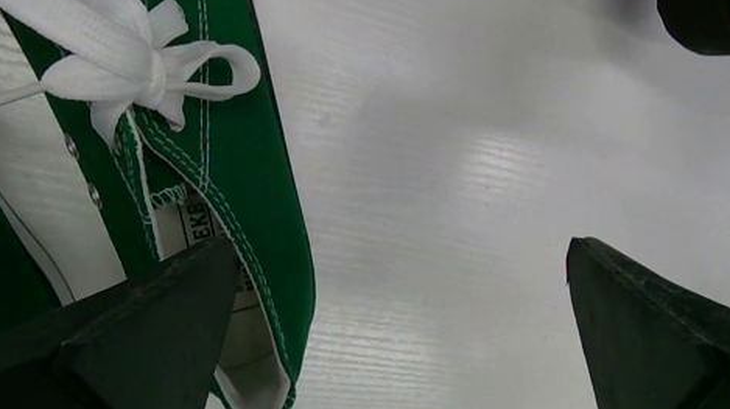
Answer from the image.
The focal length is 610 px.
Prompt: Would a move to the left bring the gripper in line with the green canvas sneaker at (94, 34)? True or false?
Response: true

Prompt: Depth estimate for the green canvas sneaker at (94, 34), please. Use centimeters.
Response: 14.2 cm

